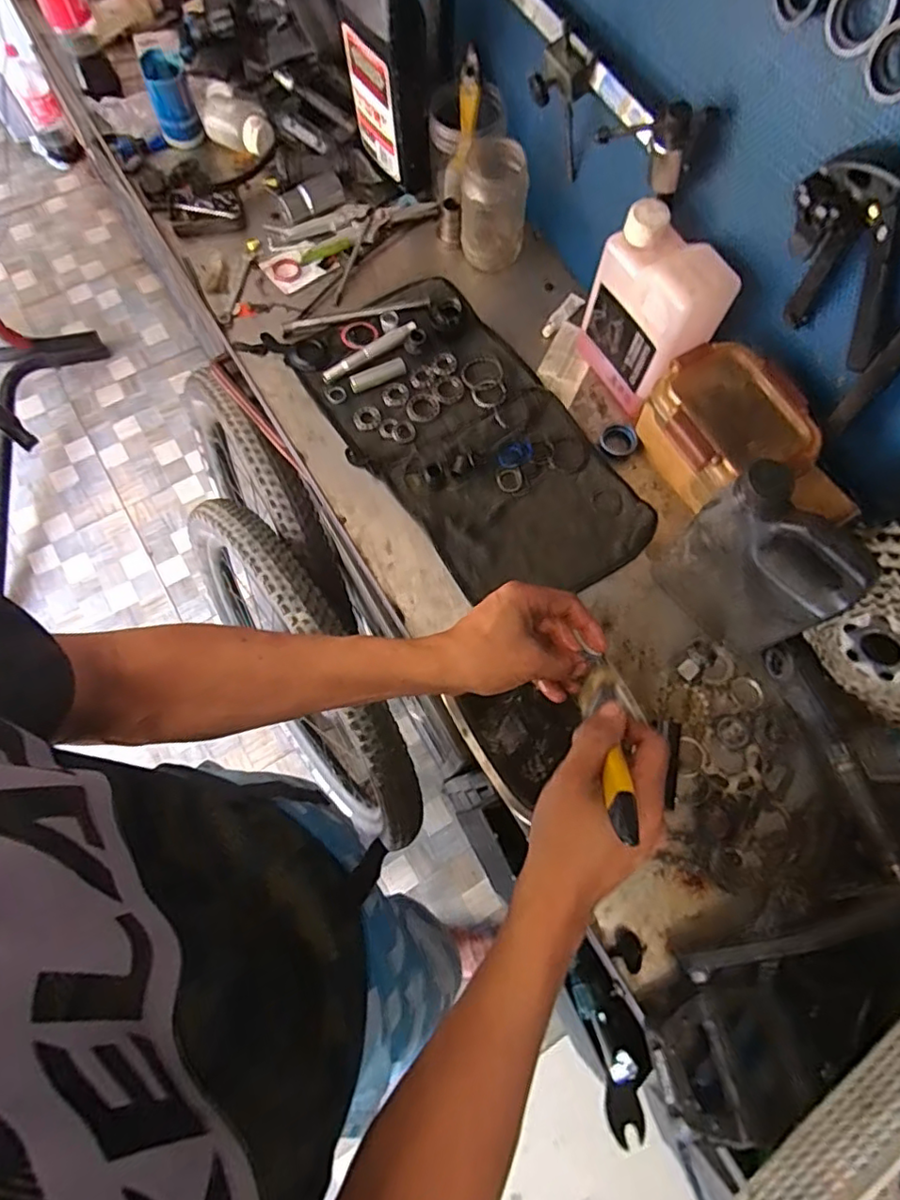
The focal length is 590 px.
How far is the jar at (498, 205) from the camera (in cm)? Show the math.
Edge pixels: (500, 136), (485, 272)
True span ≈ 16.2 cm
Apparent span = √((500 − 485)² + (272 − 136)²) = 137 px
Depth = focal length × true span / apparent span = 590 × 16.2 / 137 = 69.8 cm
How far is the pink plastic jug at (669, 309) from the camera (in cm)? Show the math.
Edge pixels: (709, 244), (591, 369)
True span ≈ 17.9 cm
Apparent span = √((709 − 591)² + (369 − 244)²) = 172 px
Depth = focal length × true span / apparent span = 590 × 17.9 / 172 = 61.4 cm
